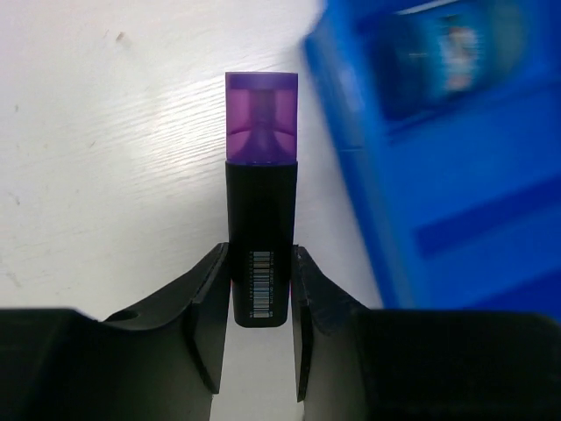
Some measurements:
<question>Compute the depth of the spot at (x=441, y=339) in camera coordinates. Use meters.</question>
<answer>approximately 0.033 m</answer>
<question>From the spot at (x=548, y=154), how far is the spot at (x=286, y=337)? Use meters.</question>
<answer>approximately 0.269 m</answer>
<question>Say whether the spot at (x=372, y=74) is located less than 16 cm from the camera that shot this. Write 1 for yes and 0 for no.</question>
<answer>0</answer>
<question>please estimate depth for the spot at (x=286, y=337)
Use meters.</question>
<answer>approximately 0.293 m</answer>
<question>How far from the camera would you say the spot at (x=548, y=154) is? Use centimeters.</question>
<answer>approximately 28.6 cm</answer>
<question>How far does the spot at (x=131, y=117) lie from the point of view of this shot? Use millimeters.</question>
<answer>approximately 255 mm</answer>
